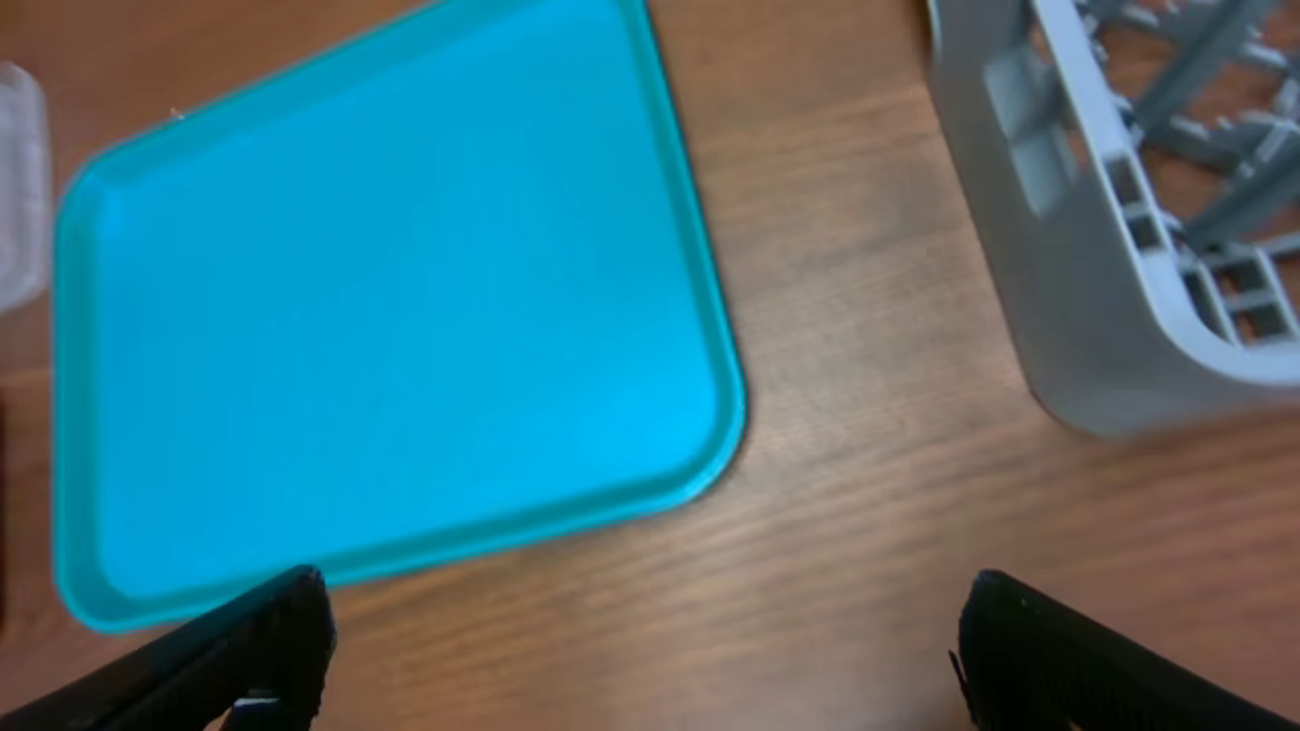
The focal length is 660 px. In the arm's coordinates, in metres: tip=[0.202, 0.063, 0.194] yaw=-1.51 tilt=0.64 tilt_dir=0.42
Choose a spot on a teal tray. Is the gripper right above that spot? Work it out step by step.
Teal tray: pixel (399, 368)
Spot straight below the gripper: (765, 514)
Gap right in the image ≈ -0.193 m
Gap up in the image ≈ 0.073 m
Image right, in the arm's axes = (cos(yaw), sin(yaw)) = (cos(-1.51), sin(-1.51)) = (0.061, -0.998)
Image up, in the arm's axes = (-sin(yaw), cos(yaw)) = (0.998, 0.061)
Move = gap right × image right + gap up × image up = -0.193 × (0.061, -0.998) + 0.073 × (0.998, 0.061) = (0.061, 0.197) m
New position = tip + move = (0.202, 0.063) + (0.061, 0.197) = (0.263, 0.260) m
Length of the move = √(0.061² + 0.197²) = 0.206 m
Lined up (within 0.02 m)? 0.206 ≥ 0.02, so no
